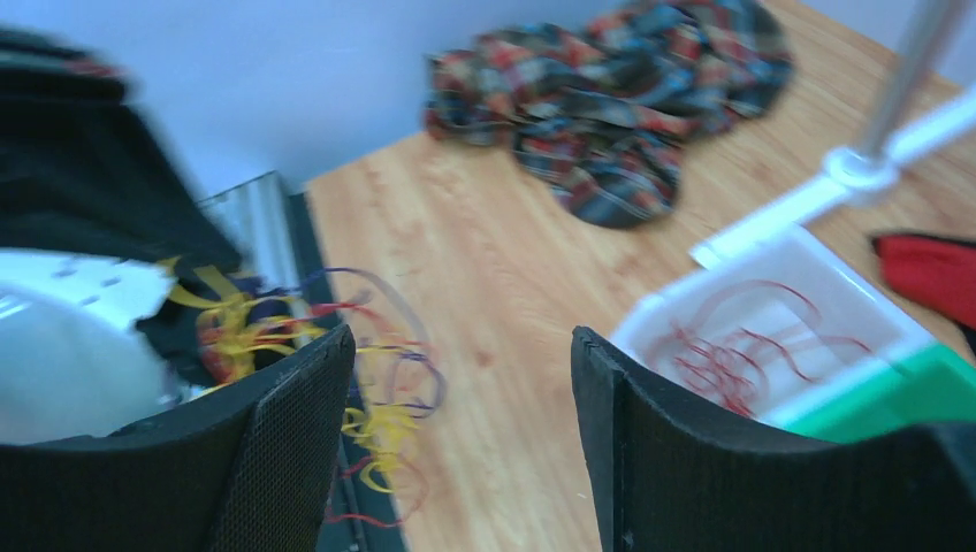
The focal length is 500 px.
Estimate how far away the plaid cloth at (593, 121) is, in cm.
56.9
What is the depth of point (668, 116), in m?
0.509
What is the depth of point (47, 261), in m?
0.350
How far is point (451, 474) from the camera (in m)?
0.407
